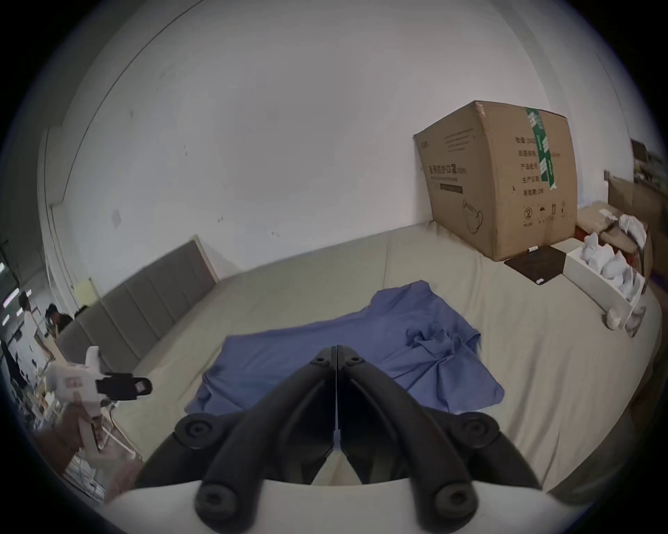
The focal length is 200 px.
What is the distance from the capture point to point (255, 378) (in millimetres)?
389

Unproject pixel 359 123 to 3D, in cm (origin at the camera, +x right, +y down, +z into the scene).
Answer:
(13.8, -76.5, 86.3)

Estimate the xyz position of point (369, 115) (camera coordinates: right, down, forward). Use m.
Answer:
(0.188, -0.805, 0.840)

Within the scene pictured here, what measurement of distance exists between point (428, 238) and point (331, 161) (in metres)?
0.64

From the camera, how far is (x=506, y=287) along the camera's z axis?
384 millimetres

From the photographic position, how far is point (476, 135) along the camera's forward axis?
38.6 cm

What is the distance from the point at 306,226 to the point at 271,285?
0.43m

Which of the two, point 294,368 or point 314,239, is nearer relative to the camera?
point 294,368

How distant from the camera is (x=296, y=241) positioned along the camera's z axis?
117.1cm

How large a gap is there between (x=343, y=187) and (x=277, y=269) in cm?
57.8

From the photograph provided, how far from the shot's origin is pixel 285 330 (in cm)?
53.4

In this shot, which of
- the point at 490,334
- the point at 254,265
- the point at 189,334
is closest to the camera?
the point at 490,334

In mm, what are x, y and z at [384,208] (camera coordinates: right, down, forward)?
(286, -328, 1052)

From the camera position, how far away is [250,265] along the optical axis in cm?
126.7

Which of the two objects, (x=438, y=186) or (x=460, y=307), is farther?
(x=438, y=186)

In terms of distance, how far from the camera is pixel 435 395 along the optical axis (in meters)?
0.24

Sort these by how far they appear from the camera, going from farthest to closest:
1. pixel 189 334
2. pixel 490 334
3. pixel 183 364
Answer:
pixel 189 334, pixel 183 364, pixel 490 334

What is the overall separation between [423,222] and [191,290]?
146.7 centimetres

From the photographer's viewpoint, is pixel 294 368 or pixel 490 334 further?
pixel 294 368

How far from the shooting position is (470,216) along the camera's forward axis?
60.4 centimetres

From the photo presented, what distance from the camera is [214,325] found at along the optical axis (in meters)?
0.68

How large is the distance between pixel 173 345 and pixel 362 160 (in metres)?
1.28

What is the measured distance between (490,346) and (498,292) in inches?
7.04
